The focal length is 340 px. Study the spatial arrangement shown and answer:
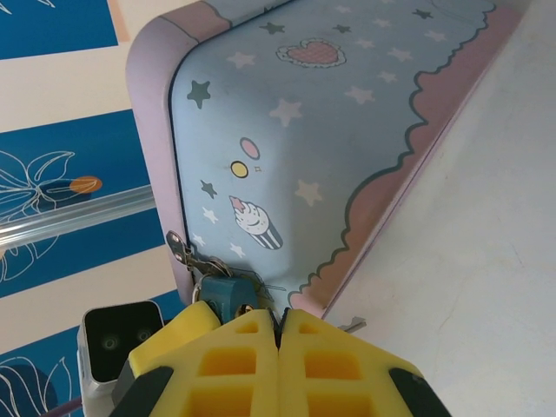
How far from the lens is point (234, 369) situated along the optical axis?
7.4 centimetres

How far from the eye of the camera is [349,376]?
0.233ft

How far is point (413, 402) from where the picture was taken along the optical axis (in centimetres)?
5.5

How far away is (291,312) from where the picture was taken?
0.287ft

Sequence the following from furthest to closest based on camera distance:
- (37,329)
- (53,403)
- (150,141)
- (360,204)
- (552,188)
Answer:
(37,329)
(53,403)
(552,188)
(150,141)
(360,204)

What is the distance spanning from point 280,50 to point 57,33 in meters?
0.474

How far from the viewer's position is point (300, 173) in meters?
0.080

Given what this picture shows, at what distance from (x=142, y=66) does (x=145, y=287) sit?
702mm

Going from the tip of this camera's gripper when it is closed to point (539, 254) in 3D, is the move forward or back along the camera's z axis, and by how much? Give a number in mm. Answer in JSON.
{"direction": "forward", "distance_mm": 57}

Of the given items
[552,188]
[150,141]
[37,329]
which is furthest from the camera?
[37,329]

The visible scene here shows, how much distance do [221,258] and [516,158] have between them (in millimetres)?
133

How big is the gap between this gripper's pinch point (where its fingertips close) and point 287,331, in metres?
0.017

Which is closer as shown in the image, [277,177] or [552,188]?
[277,177]

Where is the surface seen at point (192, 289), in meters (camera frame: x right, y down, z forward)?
(-0.035, 0.035, 0.145)

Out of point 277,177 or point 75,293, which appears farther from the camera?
point 75,293

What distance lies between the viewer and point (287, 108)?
0.263ft

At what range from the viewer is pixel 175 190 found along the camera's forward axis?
109mm

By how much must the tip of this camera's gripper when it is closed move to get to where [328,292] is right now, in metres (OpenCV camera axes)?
(0.013, -0.010, 0.002)

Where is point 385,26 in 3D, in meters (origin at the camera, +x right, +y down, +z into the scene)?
(0.034, -0.056, 0.105)

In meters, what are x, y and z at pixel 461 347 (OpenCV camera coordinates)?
(0.117, 0.087, 0.211)

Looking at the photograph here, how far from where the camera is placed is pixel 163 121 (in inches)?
3.69

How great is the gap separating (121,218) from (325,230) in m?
0.787

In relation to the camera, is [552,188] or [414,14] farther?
[552,188]

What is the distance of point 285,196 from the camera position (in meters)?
0.085

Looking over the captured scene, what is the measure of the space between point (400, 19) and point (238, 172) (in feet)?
0.244

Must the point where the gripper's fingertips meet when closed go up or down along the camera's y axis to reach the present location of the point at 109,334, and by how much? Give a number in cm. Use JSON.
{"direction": "down", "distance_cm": 3.5}

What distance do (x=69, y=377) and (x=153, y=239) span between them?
30.2cm
